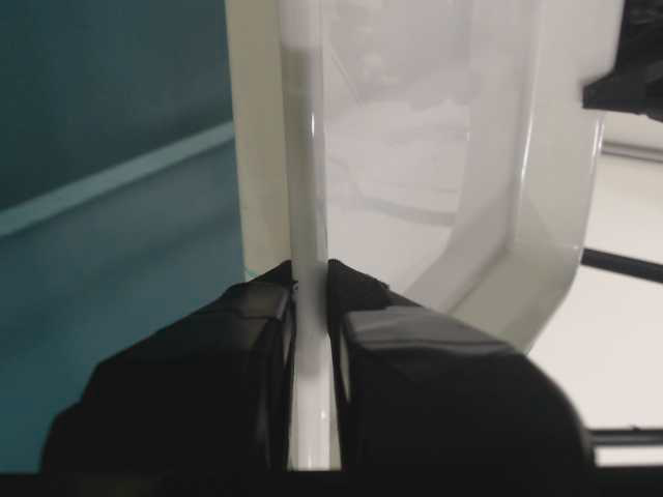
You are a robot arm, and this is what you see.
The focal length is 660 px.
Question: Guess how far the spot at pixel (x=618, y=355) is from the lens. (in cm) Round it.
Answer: ~131 cm

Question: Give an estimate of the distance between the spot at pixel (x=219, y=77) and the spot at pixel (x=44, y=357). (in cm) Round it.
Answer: ~20 cm

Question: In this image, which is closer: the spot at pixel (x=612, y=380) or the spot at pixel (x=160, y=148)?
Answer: the spot at pixel (x=160, y=148)

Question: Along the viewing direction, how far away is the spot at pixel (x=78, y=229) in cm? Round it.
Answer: ~36 cm

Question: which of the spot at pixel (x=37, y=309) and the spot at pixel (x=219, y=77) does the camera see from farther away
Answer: the spot at pixel (x=219, y=77)

